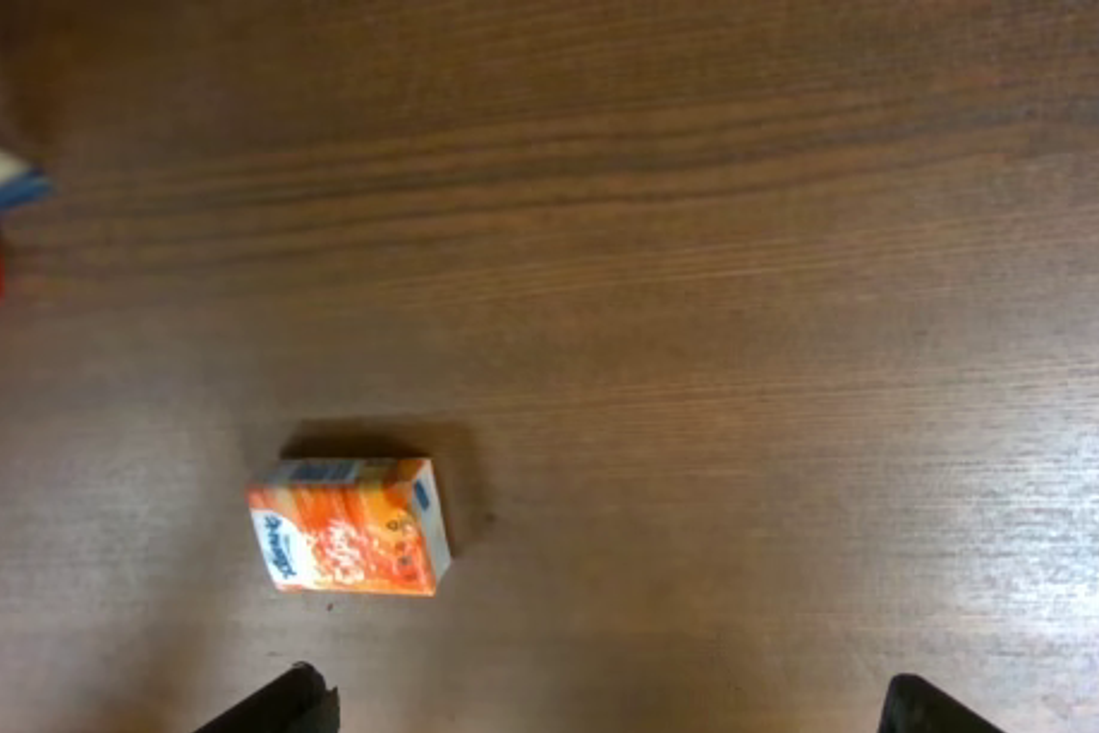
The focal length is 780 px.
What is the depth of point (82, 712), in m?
0.436
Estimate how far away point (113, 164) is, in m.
0.288
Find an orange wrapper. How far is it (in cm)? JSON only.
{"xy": [345, 513], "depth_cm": 30.7}
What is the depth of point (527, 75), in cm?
24.9
